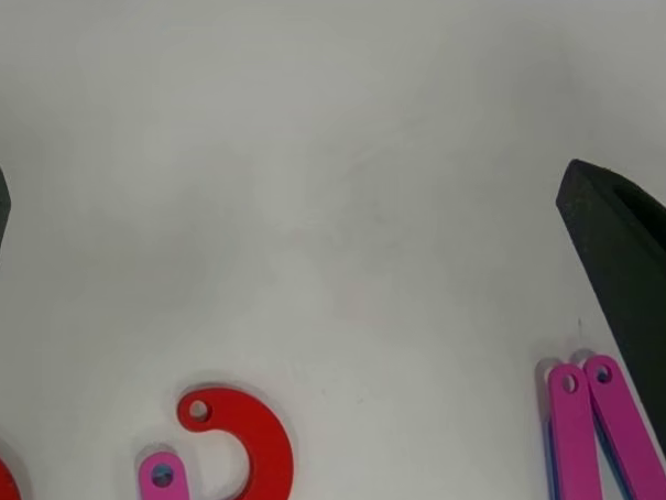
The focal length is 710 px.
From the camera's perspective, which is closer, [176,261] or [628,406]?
[176,261]

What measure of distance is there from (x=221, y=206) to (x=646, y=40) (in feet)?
0.922

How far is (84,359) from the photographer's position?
1.002ft

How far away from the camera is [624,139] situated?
0.422 metres

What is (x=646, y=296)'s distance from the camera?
0.108m

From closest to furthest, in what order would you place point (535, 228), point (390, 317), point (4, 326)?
point (4, 326) → point (390, 317) → point (535, 228)

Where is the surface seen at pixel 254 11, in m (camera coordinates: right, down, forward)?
(-0.042, -0.127, 0.372)

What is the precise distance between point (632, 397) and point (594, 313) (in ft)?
0.145

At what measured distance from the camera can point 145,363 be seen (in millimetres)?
313

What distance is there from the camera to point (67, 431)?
0.974ft

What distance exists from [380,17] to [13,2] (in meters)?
0.195

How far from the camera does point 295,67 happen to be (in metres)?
0.370

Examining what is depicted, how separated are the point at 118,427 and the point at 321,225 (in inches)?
5.33

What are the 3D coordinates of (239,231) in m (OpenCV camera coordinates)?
(-0.046, -0.009, 0.340)

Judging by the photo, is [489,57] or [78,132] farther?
[489,57]

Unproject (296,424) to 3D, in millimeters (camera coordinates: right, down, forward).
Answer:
(-18, 79, 329)

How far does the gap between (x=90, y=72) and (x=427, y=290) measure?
0.655ft

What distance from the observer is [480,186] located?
0.387 m

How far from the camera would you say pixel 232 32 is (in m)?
0.365

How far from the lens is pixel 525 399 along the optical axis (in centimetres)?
36.7

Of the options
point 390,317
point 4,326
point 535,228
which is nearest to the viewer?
point 4,326

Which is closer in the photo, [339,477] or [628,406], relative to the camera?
[339,477]

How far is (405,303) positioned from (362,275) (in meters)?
0.025
